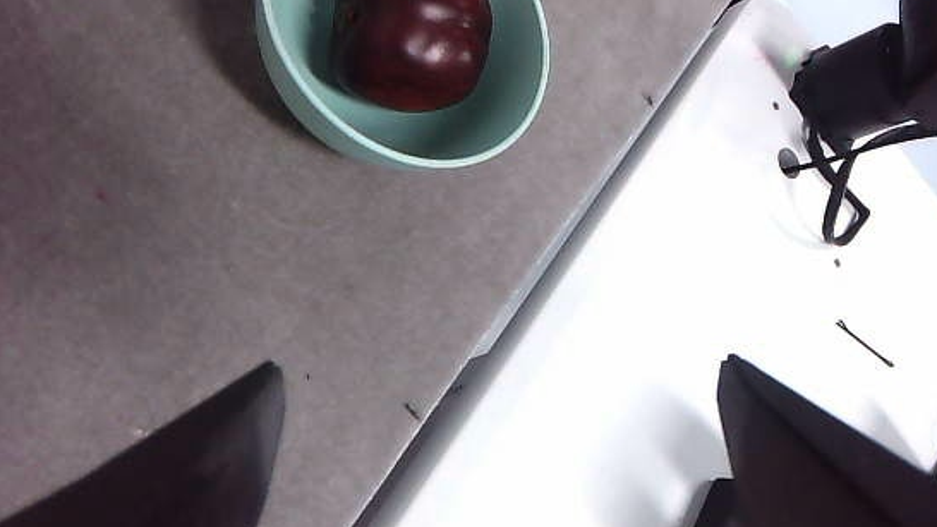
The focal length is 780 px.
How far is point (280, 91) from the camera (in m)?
0.289
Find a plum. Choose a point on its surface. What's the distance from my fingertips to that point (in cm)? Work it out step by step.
Where the fingertips would meet: at (510, 380), depth: about 12.3 cm
Plum: at (414, 33), depth: about 29.0 cm
Forward = object depth - fingertip depth = 29.0 - 12.3 = 16.7 cm
Right of the fingertips: about -3.4 cm
Down from the fingertips: about -8.9 cm
Straight-line distance = sqrt(forward^2 + right^2 + down^2) = sqrt(16.7^2 + (-3.4)^2 + (-8.9)^2) = 19.2 cm
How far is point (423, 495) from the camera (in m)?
0.308
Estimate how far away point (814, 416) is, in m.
0.099
